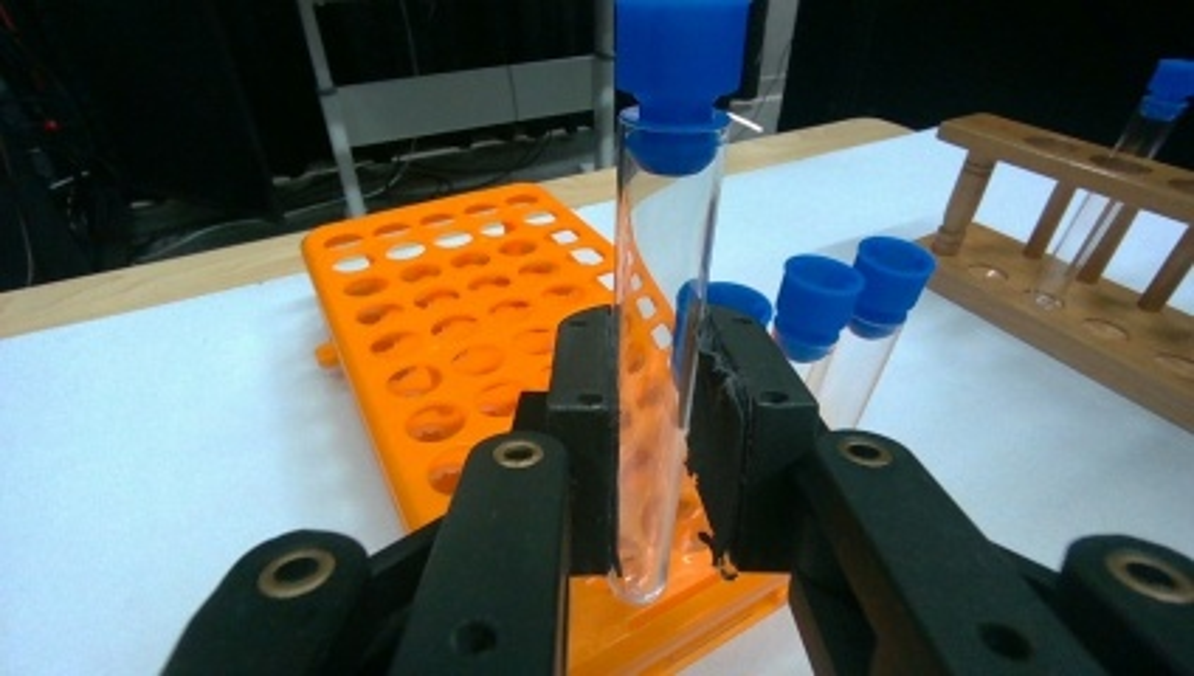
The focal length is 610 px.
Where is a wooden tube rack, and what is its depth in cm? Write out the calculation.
Pixel: (1116, 333)
Opposite edges: (1045, 351), (1103, 147)
Size in pixels = √((1103 - 1045)² + (351 - 147)²) = 212 px
True size ≈ 9.4 cm
Depth = focal length · true size / size in pixels = 610 · 9.4 / 212 = 27.0 cm
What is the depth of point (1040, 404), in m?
0.266
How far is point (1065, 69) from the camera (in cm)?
94.6
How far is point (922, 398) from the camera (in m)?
0.269
